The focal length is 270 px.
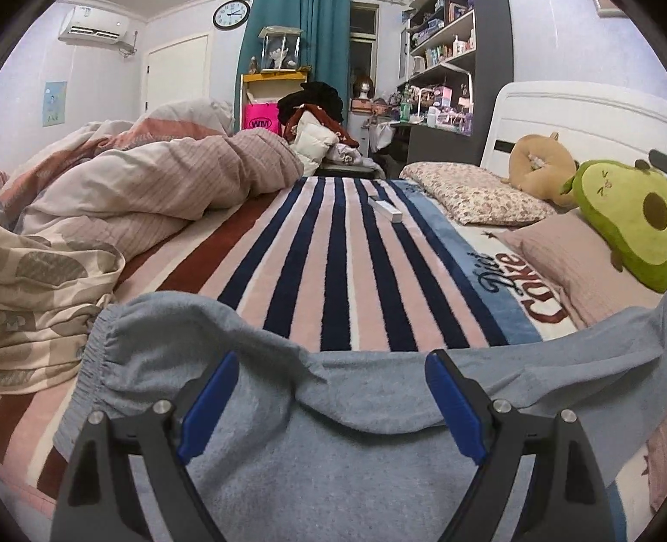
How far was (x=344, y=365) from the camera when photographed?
239 mm

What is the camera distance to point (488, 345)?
0.270m

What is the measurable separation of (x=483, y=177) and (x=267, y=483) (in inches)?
45.98

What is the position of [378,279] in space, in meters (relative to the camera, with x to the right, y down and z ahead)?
(0.068, 0.012, 0.394)

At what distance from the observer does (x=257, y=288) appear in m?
0.352

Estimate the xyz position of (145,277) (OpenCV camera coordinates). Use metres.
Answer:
(-0.302, 0.007, 0.346)

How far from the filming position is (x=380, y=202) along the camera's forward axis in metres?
0.695

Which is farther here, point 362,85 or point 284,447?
point 362,85

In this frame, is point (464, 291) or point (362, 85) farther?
point (362, 85)

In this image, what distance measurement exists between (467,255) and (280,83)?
2.535 metres

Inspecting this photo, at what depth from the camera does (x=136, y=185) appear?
364 millimetres

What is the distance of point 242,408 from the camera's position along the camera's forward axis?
0.574 ft

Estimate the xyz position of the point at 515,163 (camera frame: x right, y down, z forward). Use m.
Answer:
(0.696, -0.419, 0.774)

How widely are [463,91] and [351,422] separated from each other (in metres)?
2.017

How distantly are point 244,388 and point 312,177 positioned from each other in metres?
0.960

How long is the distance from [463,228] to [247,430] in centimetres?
63.0

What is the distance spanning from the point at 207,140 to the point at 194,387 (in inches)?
22.40

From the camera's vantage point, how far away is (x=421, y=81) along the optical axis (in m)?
1.735

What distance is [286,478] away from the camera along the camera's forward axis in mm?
134

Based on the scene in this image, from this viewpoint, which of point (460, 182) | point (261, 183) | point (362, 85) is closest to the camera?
point (261, 183)

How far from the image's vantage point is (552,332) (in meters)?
0.279

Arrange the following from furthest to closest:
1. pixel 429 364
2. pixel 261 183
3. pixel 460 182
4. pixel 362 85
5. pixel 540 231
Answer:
pixel 362 85, pixel 460 182, pixel 261 183, pixel 540 231, pixel 429 364
